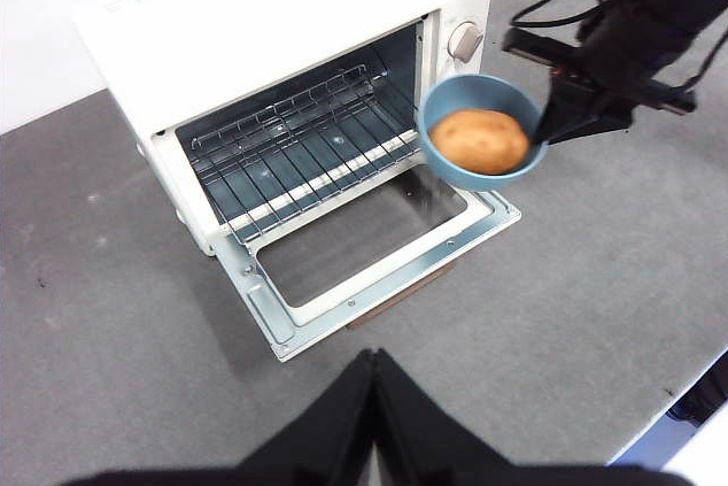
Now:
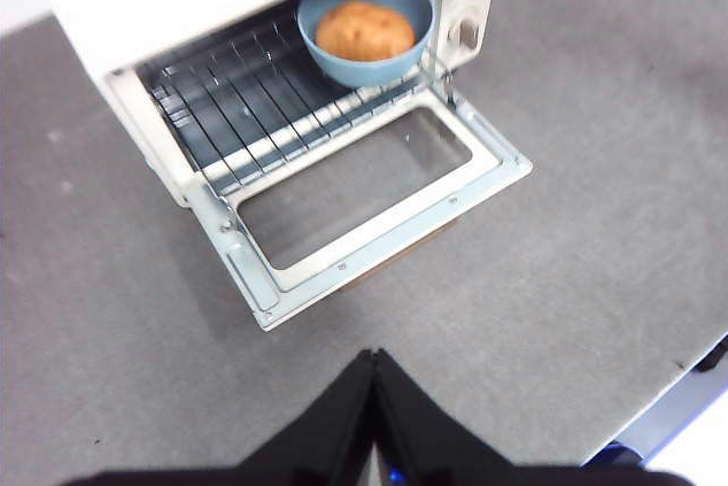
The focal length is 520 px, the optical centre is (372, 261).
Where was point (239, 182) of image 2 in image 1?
[260, 231]
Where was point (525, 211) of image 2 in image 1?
[518, 256]
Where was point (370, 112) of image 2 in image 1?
[376, 170]
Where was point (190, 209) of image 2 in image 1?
[215, 257]
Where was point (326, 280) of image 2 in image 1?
[337, 316]
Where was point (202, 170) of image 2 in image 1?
[228, 222]
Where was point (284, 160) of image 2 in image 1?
[300, 212]
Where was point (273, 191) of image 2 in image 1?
[289, 240]
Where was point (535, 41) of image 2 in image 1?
hidden
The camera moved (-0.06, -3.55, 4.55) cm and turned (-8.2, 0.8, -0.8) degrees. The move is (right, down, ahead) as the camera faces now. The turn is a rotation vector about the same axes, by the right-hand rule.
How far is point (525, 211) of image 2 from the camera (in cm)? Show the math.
Match in image 1: (518, 256)
Lens distortion: small
With the camera's turn undone = (518, 256) rotated by (8.2, -0.8, 0.8) degrees = (512, 183)
Shift in y = 183 - 211 = -28 px
Pixels from centre = 183 - 261 = -78 px
Depth = (focal length · move down - pixels from centre · move ahead) / shift = (520 · (-3.55) - (-78) · 4.55) / (-28) = (-1846 - (-354.9)) / (-28) = -1491.1 / (-28) = 53.3 cm
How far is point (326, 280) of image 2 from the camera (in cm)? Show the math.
Match in image 1: (337, 316)
Lens distortion: small
With the camera's turn undone = (337, 316) rotated by (8.2, -0.8, 0.8) degrees = (330, 241)
Shift in y = 241 - 280 = -39 px
Pixels from centre = 241 - 261 = -20 px
Depth = (focal length · move down - pixels from centre · move ahead) / shift = (520 · (-3.55) - (-20) · 4.55) / (-39) = (-1846 - (-91)) / (-39) = -1755 / (-39) = 45.0 cm
